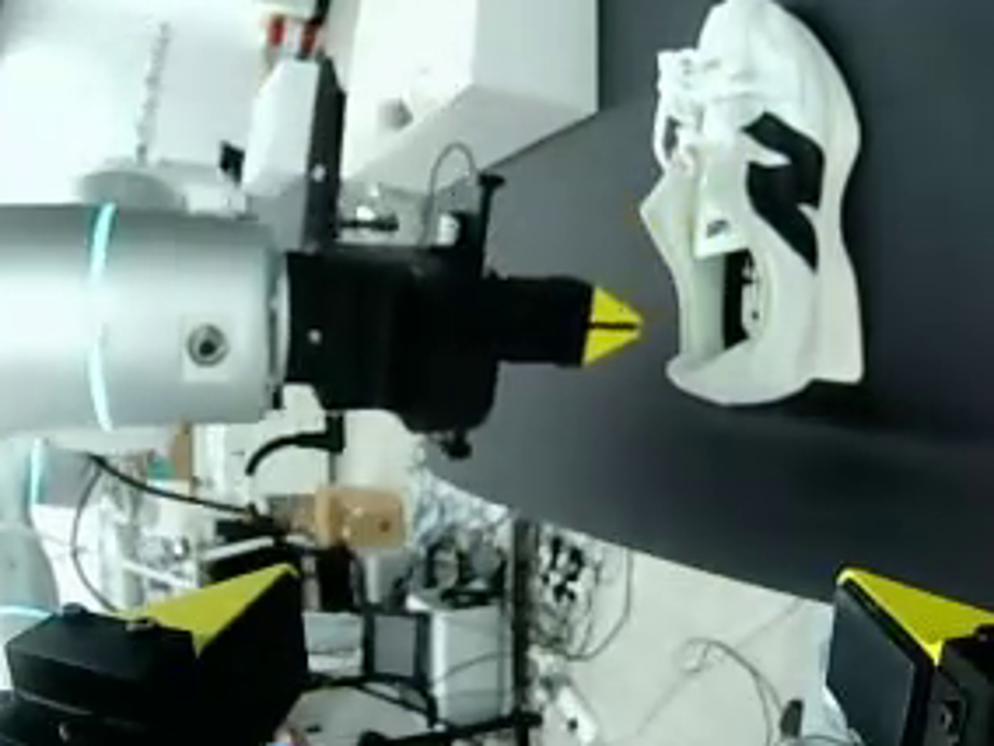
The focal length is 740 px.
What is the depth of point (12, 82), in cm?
377.6
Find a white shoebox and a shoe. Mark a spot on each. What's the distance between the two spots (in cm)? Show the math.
White shoebox: pixel (477, 12), depth ≈ 64.1 cm
Shoe: pixel (757, 134), depth ≈ 43.5 cm
Offset across the image ≈ 26.4 cm
Depth offset = 64.1 - 43.5 = 20.6 cm
Total distance = √(offset across the image² + depth offset²) = √(26.4² + 20.6²) = 33.5 cm
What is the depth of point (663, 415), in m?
0.606
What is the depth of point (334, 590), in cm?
242.4
